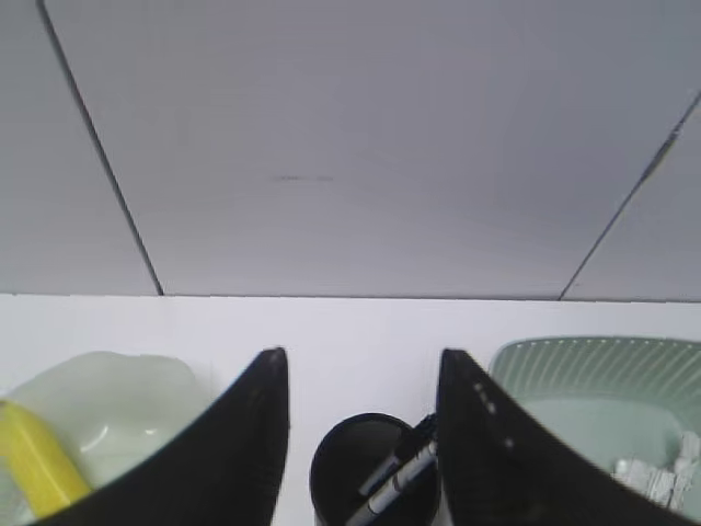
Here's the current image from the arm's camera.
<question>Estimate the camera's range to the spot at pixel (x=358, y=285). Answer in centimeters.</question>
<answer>53.4 centimeters.</answer>
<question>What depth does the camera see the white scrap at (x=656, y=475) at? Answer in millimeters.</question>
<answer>419 millimeters.</answer>
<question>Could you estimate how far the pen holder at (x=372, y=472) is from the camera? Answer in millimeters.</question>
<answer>368 millimeters.</answer>
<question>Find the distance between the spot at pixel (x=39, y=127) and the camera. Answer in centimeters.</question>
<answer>37.7 centimeters.</answer>
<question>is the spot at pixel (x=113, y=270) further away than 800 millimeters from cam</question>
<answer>No.</answer>
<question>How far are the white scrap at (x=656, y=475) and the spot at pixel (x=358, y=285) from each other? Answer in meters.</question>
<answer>0.290 meters.</answer>
